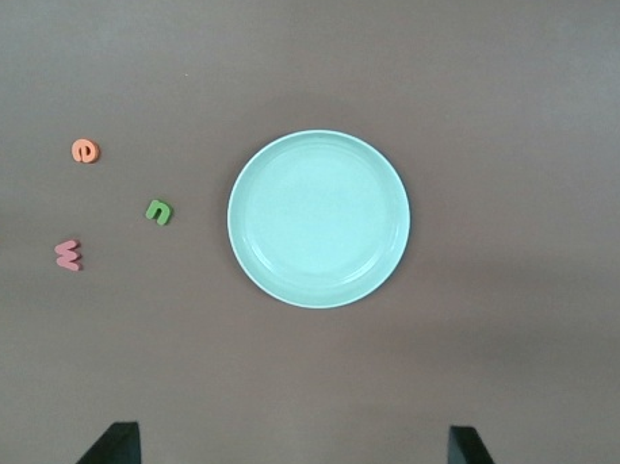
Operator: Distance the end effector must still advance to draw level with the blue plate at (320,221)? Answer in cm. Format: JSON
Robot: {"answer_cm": 43.3}
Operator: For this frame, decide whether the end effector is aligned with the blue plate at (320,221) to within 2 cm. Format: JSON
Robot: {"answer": false}
